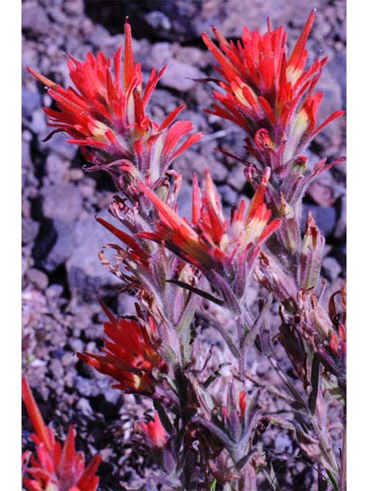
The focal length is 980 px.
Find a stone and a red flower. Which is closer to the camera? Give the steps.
Stone: at (89, 259), depth ≈ 38.8 cm
Red flower: at (116, 115), depth ≈ 27.6 cm
Compare the depths: 27.6 < 38.8
Answer: red flower
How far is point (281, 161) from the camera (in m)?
0.282
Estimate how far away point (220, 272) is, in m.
0.259
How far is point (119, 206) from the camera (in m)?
0.278
